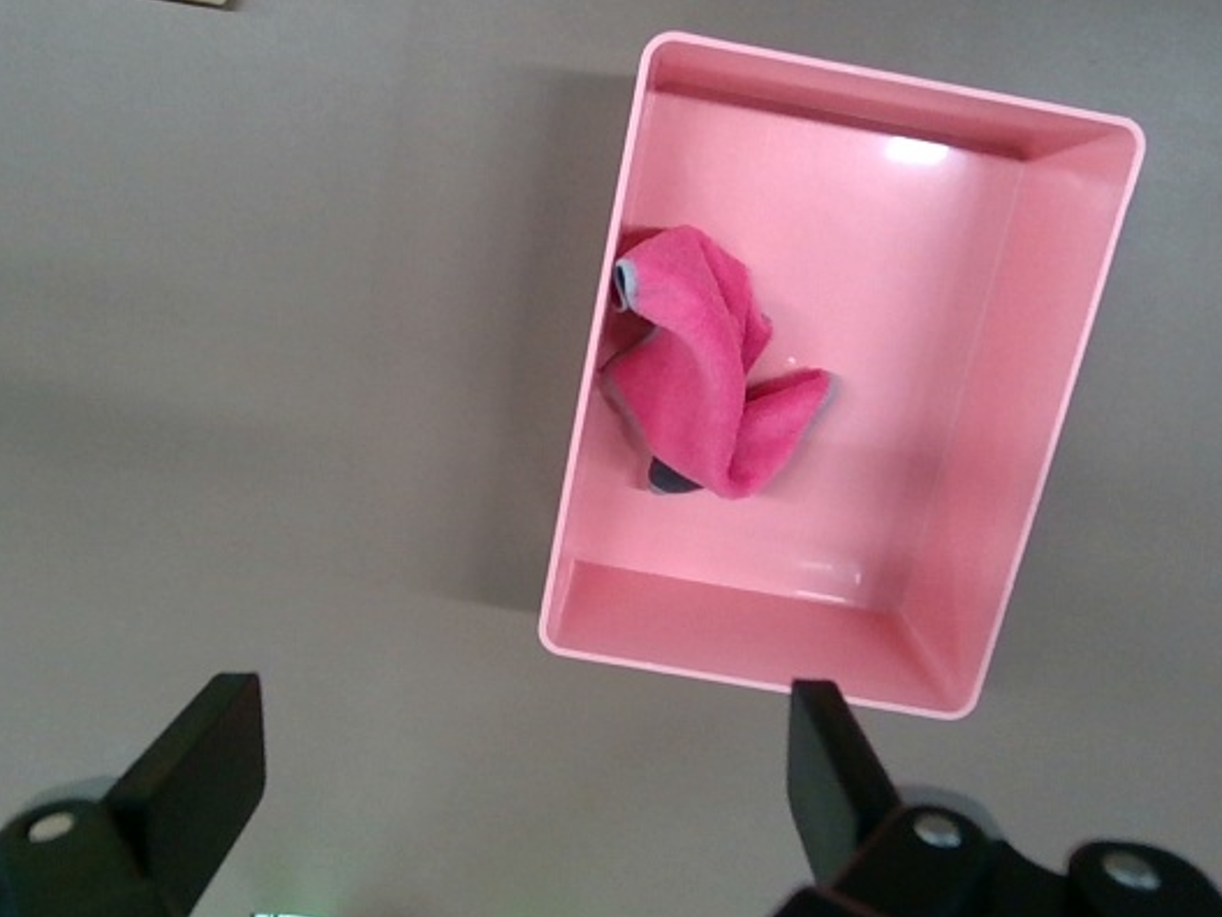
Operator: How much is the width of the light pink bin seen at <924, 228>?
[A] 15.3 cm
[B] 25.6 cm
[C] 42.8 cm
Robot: [B] 25.6 cm
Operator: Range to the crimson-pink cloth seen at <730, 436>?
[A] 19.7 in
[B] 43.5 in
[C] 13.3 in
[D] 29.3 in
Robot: [A] 19.7 in
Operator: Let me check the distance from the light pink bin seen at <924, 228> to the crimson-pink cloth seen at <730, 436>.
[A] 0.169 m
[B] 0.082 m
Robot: [A] 0.169 m
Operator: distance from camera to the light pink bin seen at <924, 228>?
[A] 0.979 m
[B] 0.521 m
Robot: [B] 0.521 m
